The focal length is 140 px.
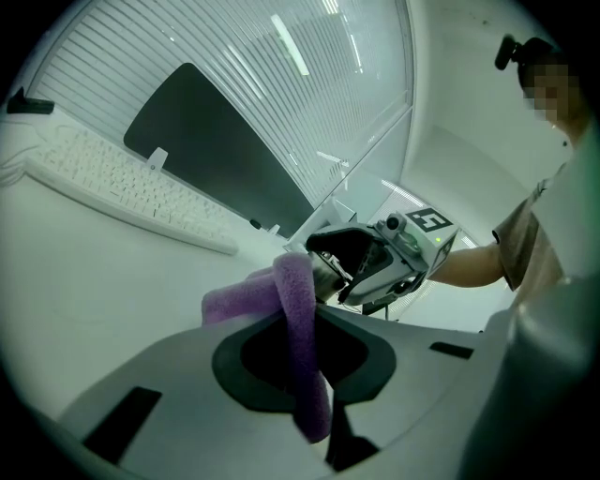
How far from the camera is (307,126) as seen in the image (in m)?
0.468

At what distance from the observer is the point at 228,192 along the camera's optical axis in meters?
0.434

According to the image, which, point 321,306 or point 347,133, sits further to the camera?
point 347,133

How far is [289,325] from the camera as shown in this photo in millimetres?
81

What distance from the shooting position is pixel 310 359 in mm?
81

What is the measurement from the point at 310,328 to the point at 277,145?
54.2 cm

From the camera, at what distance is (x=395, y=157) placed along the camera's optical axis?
1.188 meters

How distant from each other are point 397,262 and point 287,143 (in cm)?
52.4

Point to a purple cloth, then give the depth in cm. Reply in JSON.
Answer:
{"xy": [297, 320], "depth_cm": 8.1}

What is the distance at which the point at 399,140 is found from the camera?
3.414ft

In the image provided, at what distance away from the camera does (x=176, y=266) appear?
0.143 metres

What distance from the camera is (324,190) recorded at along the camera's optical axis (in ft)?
2.681

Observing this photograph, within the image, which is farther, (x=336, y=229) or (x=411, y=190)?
(x=411, y=190)

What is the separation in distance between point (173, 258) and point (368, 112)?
1.030 m

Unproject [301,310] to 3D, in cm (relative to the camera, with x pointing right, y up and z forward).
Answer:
(0.1, -4.5, 8.2)

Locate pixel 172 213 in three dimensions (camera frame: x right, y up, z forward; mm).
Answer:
(-193, 38, 171)

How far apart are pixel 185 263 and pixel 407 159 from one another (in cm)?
223.1

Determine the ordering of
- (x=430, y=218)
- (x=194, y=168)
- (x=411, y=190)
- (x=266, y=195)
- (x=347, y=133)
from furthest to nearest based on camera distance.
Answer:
(x=411, y=190), (x=347, y=133), (x=266, y=195), (x=194, y=168), (x=430, y=218)
